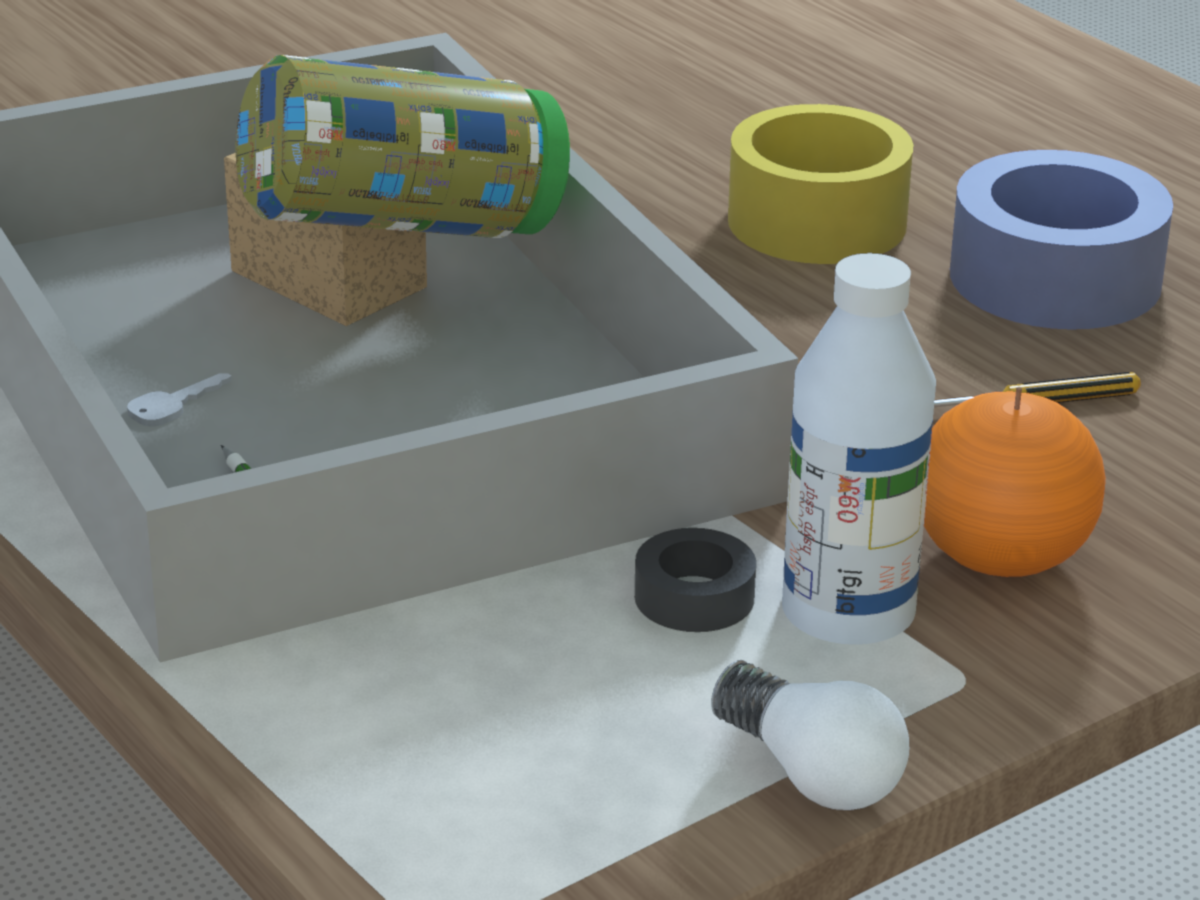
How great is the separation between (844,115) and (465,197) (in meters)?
0.277

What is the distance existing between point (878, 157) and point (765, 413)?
0.318 metres

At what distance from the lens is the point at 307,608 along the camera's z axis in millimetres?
1158

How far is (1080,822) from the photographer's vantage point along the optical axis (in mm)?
2179

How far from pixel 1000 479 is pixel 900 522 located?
0.054m

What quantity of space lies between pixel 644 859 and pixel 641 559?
176 mm

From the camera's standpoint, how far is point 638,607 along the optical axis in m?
1.175

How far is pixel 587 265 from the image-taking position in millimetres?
1372

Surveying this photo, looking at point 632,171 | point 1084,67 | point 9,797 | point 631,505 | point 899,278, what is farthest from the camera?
point 9,797

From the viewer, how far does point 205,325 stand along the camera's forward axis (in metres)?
1.377

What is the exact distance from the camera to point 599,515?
120.4 cm

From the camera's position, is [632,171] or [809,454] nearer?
[809,454]

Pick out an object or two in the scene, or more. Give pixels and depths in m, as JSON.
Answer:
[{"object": "key", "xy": [172, 403], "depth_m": 1.304}, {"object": "screwdriver", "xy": [1072, 388], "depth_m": 1.323}]

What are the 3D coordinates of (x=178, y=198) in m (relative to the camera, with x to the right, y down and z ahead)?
(-0.228, -0.136, 1.478)

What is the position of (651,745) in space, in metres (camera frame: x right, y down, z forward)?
(0.021, 0.118, 1.094)

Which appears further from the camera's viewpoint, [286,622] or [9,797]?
[9,797]

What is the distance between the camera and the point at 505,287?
141.5 centimetres

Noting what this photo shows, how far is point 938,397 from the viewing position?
1.331 m
